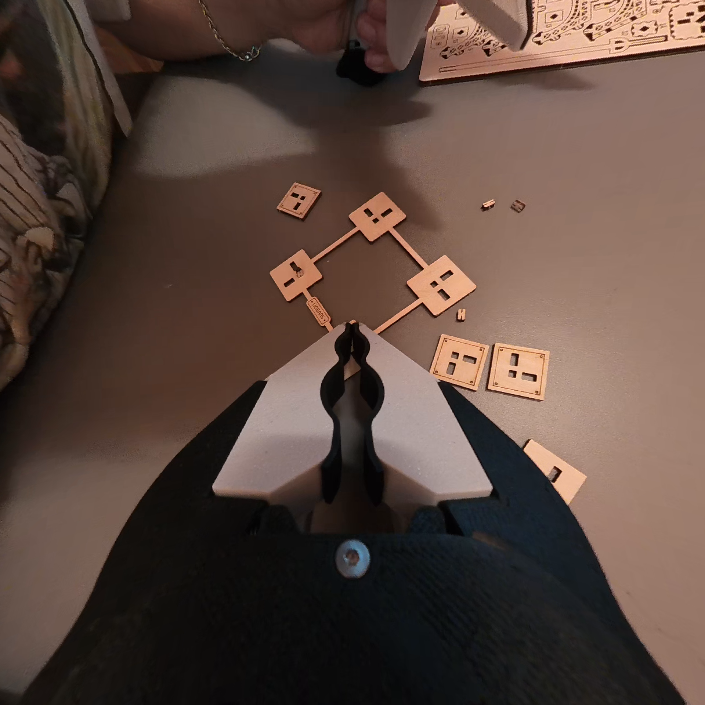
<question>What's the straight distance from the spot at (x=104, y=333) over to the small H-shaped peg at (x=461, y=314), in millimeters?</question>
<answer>230 mm</answer>
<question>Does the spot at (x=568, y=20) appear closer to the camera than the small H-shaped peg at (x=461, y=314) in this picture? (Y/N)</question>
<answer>N</answer>
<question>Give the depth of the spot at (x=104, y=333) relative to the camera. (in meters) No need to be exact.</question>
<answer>0.20 m</answer>
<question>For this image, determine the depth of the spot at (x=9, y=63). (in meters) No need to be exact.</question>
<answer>0.15 m</answer>
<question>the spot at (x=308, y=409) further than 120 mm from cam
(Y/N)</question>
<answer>N</answer>
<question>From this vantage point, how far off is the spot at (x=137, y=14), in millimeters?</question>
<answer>230 mm</answer>
